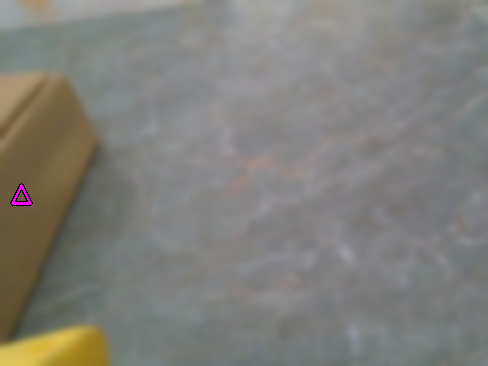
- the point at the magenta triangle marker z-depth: 0.178 meters.
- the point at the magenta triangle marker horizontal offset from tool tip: Left 0.131 meters.
